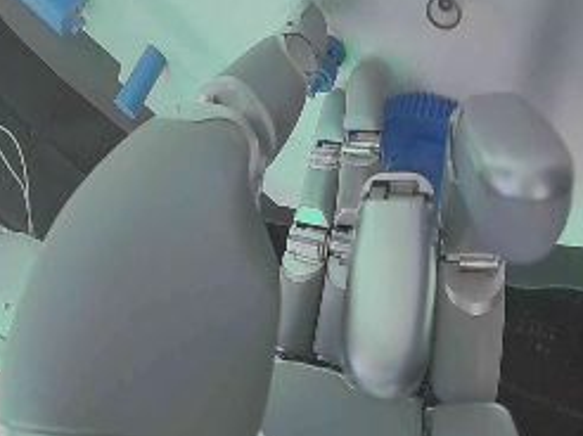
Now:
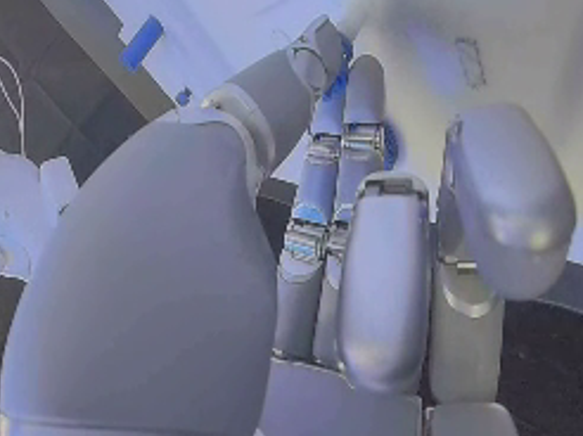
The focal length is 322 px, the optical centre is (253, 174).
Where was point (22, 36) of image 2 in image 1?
[30, 100]
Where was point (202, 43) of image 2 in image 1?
[216, 68]
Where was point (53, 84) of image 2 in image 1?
[67, 144]
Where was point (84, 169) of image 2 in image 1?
hidden
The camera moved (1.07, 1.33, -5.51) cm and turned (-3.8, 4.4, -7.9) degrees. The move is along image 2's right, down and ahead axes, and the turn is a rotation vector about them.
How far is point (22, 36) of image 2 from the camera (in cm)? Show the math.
In image 1: (30, 100)
Lens distortion: too large to triangulate
Depth ≈ 92.5 cm
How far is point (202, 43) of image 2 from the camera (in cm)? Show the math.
In image 1: (216, 68)
Lens distortion: too large to triangulate
Depth ≈ 23.0 cm
